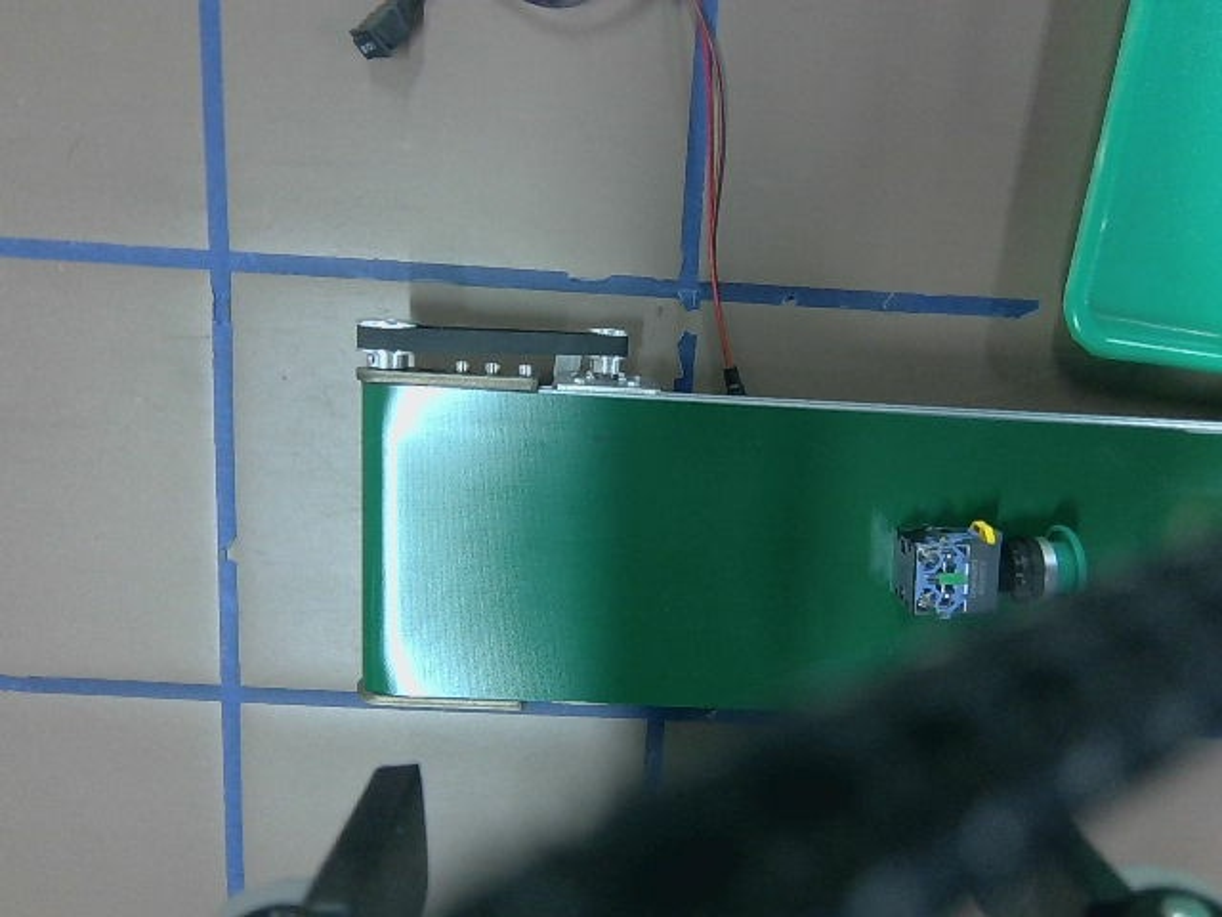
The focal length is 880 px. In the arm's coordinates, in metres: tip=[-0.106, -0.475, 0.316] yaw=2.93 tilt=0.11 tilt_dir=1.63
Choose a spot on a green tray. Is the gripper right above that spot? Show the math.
Green tray: pixel (1142, 295)
Going straight down, the gripper lands at: (627, 475)
Error right in the image ≈ 0.277 m
Error up in the image ≈ 0.075 m
Image right, in the arm's axes = (cos(yaw), sin(yaw)) = (cos(2.93), sin(2.93)) = (-0.978, 0.210)
Image up, in the arm's axes = (-sin(yaw), cos(yaw)) = (-0.210, -0.978)
Move = error right × image right + error up × image up = 0.277 × (-0.978, 0.210) + 0.075 × (-0.210, -0.978) = (-0.287, -0.015) m
Target = tip + move = (-0.106, -0.475) + (-0.287, -0.015) = (-0.393, -0.490) m
Distance to move = √((-0.287)² + (-0.015)²) = 0.287 m
Lined up (within 0.02 m)? 0.287 ≥ 0.02, so no
